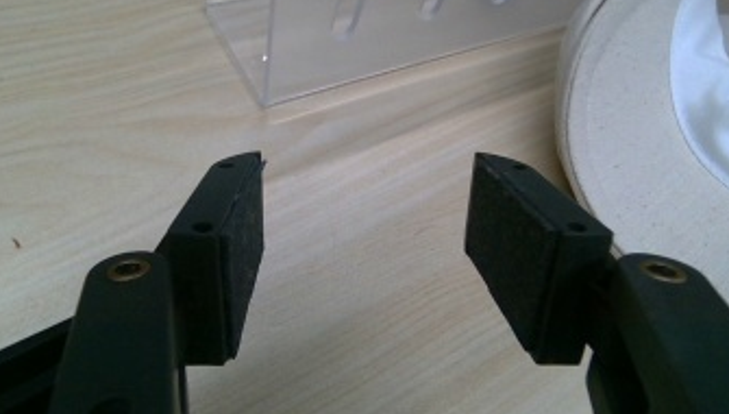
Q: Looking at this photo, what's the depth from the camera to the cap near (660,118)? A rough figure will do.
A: The cap near (660,118) is at a depth of 18 cm.
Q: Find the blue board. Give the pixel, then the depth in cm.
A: The camera can't see the blue board from here.
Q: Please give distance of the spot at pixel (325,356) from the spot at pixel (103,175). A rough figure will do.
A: The distance of the spot at pixel (325,356) from the spot at pixel (103,175) is about 9 cm.
